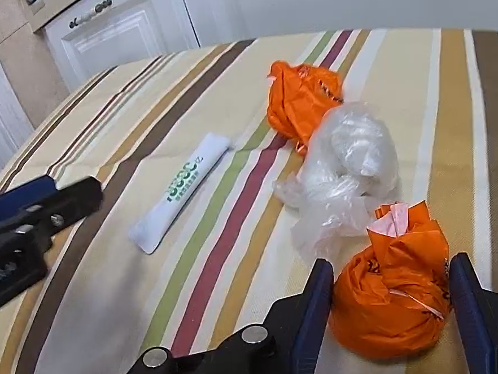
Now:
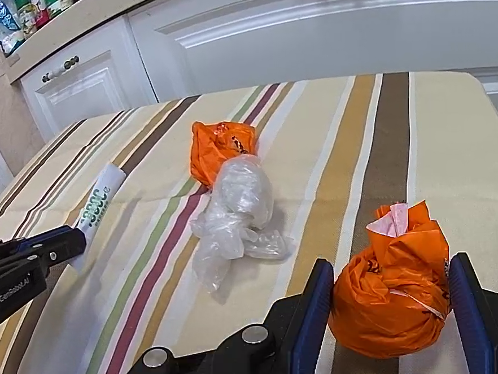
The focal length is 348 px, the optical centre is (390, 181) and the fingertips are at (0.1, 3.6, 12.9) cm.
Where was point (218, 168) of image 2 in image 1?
[317, 117]
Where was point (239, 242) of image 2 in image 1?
[365, 215]
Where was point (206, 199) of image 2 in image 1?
[286, 155]
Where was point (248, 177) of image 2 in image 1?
[371, 131]
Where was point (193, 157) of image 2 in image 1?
[275, 103]
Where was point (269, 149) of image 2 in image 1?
[359, 100]
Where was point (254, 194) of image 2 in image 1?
[380, 153]
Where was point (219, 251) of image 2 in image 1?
[338, 224]
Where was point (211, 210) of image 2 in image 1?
[310, 171]
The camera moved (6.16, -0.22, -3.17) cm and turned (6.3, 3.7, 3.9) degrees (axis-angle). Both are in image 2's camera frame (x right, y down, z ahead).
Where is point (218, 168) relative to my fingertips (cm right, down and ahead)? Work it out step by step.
Match in image 1: (317, 117)
Lens distortion: too large to triangulate
Depth ≈ 21.7 cm
Right of the camera ≈ -11.7 cm
Down from the camera ≈ -0.9 cm
Offset = (right, down, depth) − fingertips = (-11.7, -0.9, 21.7) − (0.1, 3.6, 12.9) = (-11.8, -4.5, 8.8) cm
Between the fingers? no
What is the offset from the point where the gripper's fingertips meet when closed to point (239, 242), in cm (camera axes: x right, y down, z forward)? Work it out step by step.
Match in image 1: (365, 215)
Lens distortion: too large to triangulate
Depth ≈ 17.1 cm
Right of the camera ≈ -8.0 cm
Down from the camera ≈ 3.2 cm
Offset = (right, down, depth) − fingertips = (-8.0, 3.2, 17.1) − (0.1, 3.6, 12.9) = (-8.1, -0.4, 4.2) cm
Between the fingers? no
